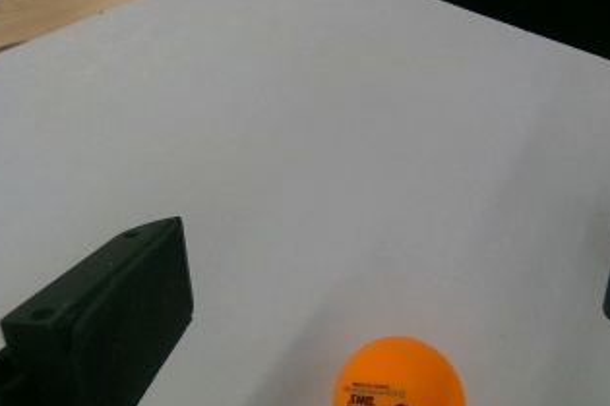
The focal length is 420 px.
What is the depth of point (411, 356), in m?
0.120
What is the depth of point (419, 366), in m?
0.118
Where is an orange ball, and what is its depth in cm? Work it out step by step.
Position in the image: (399, 403)
Edges: (334, 397), (463, 397)
Apparent span = 463 - 334 = 129 px
Physical span ≈ 3.7 cm
Depth = focal length × physical span / apparent span = 420 × 3.7 / 129 = 12.0 cm
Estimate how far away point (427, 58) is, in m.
0.294
